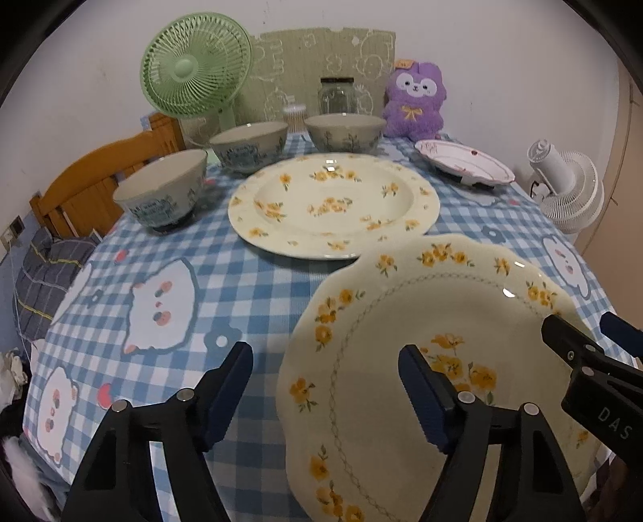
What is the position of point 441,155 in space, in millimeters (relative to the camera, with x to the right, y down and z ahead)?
(211, -225, 368)

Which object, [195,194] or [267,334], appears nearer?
[267,334]

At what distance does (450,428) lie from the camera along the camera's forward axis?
0.200ft

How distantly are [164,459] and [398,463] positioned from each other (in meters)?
0.136

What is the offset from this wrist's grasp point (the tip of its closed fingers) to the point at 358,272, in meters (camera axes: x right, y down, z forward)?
(0.021, -0.040, 0.019)

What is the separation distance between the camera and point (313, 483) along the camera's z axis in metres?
0.073

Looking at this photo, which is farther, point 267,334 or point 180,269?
point 180,269

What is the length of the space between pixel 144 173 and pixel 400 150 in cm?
42.3

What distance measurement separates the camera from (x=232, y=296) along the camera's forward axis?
18.4 cm

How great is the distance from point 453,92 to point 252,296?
0.689 m

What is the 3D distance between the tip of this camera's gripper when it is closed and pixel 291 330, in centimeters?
3.8

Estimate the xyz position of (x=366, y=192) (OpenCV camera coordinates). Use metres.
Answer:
(0.048, -0.100, 0.267)

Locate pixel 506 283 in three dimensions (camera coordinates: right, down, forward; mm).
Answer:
(139, 2, 151)

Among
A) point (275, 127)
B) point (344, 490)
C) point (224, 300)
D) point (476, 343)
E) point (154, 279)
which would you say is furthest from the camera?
point (275, 127)

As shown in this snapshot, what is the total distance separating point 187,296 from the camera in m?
0.186

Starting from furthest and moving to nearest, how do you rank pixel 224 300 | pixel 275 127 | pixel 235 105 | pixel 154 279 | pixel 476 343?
1. pixel 235 105
2. pixel 275 127
3. pixel 154 279
4. pixel 224 300
5. pixel 476 343

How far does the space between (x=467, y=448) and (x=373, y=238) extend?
0.146 metres

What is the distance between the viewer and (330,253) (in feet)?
0.538

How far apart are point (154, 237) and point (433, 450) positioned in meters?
0.342

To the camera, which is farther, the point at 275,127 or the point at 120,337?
the point at 275,127

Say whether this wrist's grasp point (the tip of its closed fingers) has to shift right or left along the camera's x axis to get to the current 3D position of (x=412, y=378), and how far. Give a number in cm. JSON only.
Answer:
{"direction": "right", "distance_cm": 3.6}

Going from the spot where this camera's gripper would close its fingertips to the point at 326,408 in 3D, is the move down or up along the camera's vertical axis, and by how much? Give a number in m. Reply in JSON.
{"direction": "down", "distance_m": 0.026}

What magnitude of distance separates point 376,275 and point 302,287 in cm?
6.0

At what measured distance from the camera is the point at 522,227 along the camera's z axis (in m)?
0.236

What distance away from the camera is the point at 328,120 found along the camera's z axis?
35.7 cm

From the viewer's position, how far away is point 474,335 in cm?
14.1

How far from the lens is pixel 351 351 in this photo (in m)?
0.132
